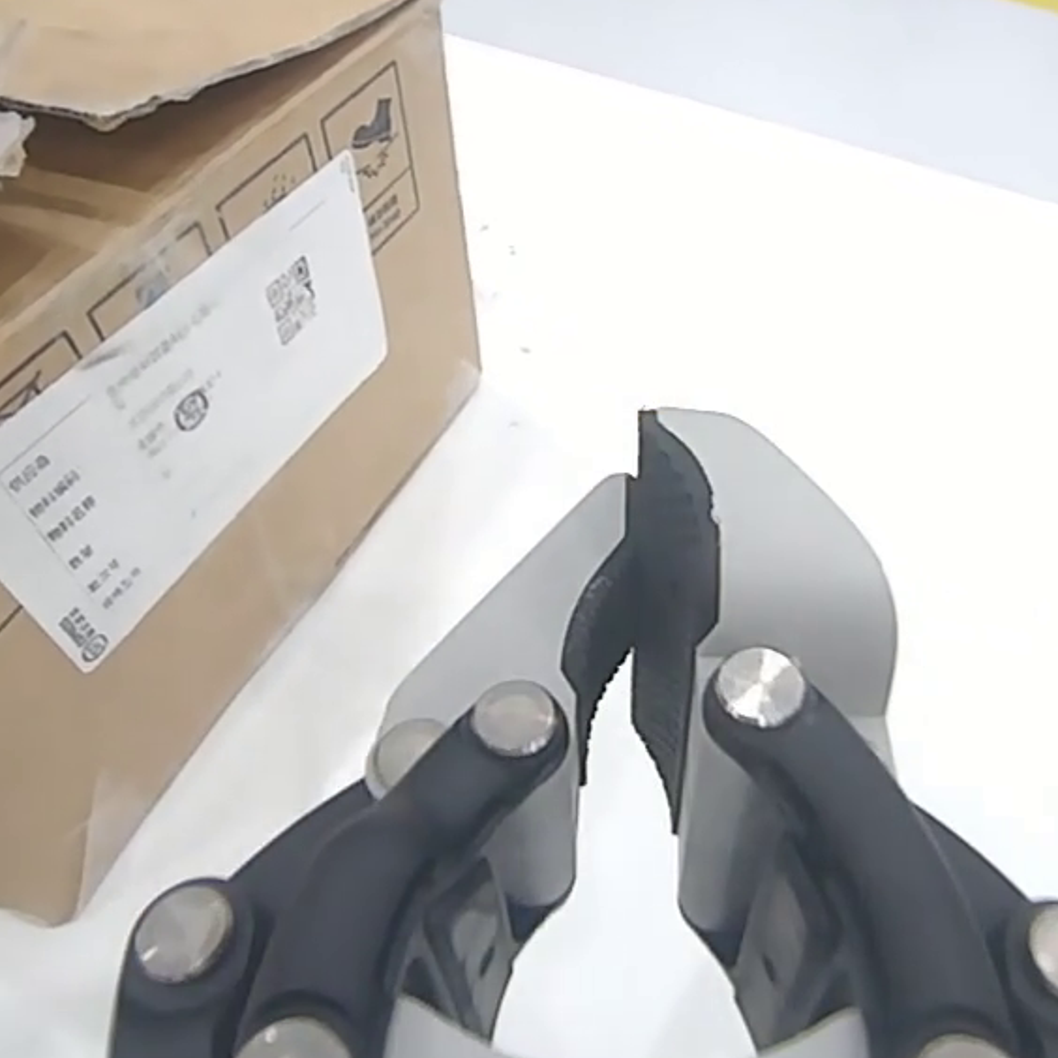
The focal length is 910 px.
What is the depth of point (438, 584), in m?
0.32
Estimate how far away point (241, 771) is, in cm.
27.5
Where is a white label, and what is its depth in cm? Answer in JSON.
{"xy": [104, 492], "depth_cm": 20.2}
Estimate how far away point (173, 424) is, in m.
0.21
